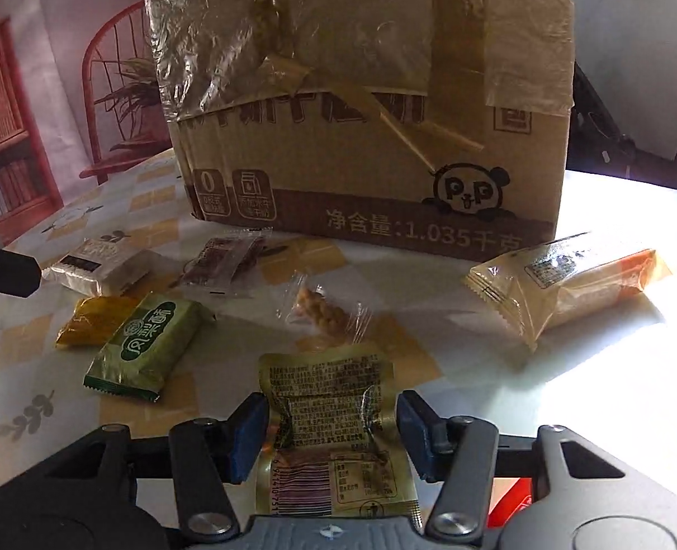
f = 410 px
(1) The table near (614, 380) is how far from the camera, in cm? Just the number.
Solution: 15.8
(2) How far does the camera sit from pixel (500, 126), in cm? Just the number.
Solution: 19.7
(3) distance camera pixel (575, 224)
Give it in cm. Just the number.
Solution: 28.8
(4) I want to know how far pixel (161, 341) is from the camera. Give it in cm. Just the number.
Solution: 19.7
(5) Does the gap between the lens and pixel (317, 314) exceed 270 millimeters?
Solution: no
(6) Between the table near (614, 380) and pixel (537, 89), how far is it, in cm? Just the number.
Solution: 14.5
